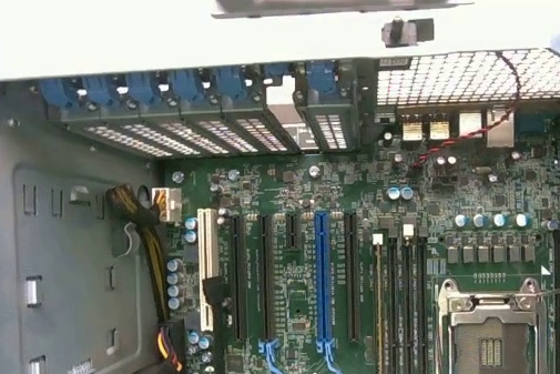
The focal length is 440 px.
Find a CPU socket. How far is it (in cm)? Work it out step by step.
Pixel: (495, 364)
Opposite edges: (442, 352), (546, 350)
Span in pixels = √((546 − 442)² + (352 − 350)²) = 104 px
Actual span ≈ 7.2 cm
Distance from the camera = focal length × actual span ÷ span in pixels = 440 × 7.2 ÷ 104 = 30.5 cm
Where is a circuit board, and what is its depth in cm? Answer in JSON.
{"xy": [337, 248], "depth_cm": 31.2}
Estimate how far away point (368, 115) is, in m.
0.290
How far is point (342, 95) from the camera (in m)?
0.202
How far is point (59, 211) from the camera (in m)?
0.222
